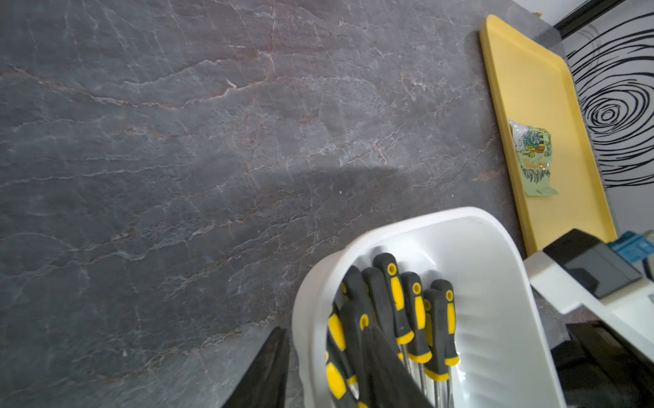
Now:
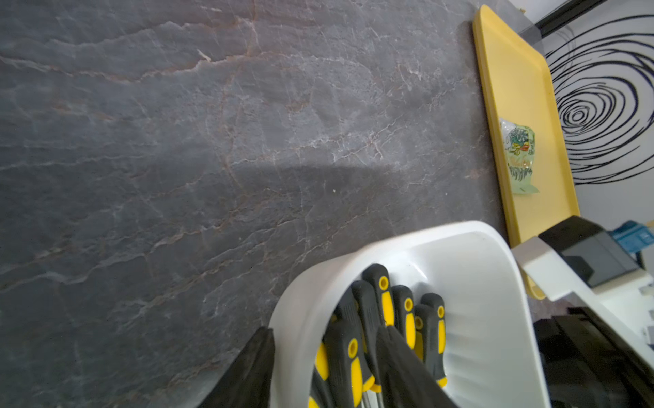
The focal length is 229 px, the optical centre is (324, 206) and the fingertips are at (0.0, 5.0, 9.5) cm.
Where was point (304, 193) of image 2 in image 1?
[313, 194]
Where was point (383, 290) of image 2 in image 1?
[392, 275]
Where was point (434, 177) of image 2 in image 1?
[440, 180]
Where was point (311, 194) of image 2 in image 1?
[319, 195]
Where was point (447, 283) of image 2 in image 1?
[455, 269]
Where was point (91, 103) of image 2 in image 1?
[149, 126]
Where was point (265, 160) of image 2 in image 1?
[280, 166]
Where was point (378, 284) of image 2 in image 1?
[386, 270]
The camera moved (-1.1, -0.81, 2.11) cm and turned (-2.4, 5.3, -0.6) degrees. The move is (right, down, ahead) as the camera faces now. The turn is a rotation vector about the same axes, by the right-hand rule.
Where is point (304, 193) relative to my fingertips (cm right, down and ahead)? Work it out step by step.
Same point in image 1: (313, 194)
Lens distortion: small
Without the rotation = (313, 194) rotated by (2.4, -5.3, 0.6) degrees = (292, 184)
Shift in x = 292 - 304 = -12 px
Pixels from centre = 292 - 324 = -32 px
Depth = (focal length * move right - pixels from centre * move ahead) / shift = (229 * (-1.1) - (-32) * 2.11) / (-12) = (-251.9 - (-67.52)) / (-12) = -184.38 / (-12) = 15.4 cm
Right of the camera = (x - centre x) * depth / focal length = (304 - 324) * 15.4 / 229 = -1.3 cm
Down from the camera = (y - centre y) * depth / focal length = (193 - 206) * 15.4 / 229 = -0.9 cm
From the fingertips = (right, down, depth) - fingertips = (-1.3, -0.9, 15.4) - (0.0, 5.0, 9.5) = (-1.3, -5.9, 5.9) cm
Would the fingertips close on that exact spot? no
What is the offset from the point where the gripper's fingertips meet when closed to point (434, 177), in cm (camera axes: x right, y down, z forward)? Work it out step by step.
Same point in image 1: (440, 180)
Lens distortion: small
Without the rotation = (440, 180) rotated by (2.4, -5.3, 0.6) degrees = (415, 173)
Shift in x = 415 - 434 = -19 px
Pixels from centre = 415 - 324 = 91 px
Depth = (focal length * move right - pixels from centre * move ahead) / shift = (229 * (-1.1) - 91 * 2.11) / (-19) = (-251.9 - 192.01) / (-19) = -443.91 / (-19) = 23.4 cm
Right of the camera ~ 11.3 cm
Down from the camera ~ -2.8 cm
From the fingertips = (right, down, depth) - fingertips = (11.3, -2.8, 23.4) - (0.0, 5.0, 9.5) = (11.3, -7.8, 13.9) cm
Would the fingertips close on that exact spot? no
